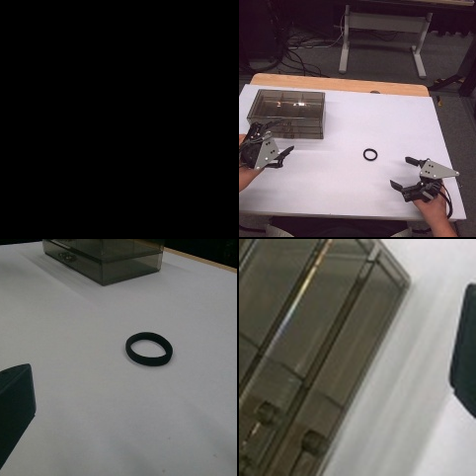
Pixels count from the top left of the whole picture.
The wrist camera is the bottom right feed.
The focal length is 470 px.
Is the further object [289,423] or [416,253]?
[416,253]

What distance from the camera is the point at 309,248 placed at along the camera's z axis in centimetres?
21.0

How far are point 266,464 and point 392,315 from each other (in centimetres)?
10.8

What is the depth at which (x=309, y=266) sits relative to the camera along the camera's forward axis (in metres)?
0.21

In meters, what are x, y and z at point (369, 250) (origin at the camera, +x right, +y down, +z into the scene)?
(0.005, -0.054, 0.242)

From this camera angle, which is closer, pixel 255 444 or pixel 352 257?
pixel 255 444

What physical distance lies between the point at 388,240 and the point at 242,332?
5.57 inches

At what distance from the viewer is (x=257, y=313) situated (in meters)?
0.20

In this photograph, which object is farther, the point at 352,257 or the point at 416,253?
the point at 416,253

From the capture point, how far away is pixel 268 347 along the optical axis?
204 millimetres

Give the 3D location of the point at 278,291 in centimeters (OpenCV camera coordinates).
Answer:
(-3.4, -2.9, 20.2)

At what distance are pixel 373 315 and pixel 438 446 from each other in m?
0.07

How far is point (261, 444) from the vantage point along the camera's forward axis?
0.692 ft

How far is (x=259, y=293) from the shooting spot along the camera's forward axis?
195mm

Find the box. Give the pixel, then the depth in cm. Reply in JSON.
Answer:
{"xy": [242, 382], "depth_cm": 19.6}

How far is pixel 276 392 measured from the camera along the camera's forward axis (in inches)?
8.36

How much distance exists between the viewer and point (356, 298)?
0.792 ft

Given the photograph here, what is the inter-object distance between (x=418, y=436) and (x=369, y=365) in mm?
49
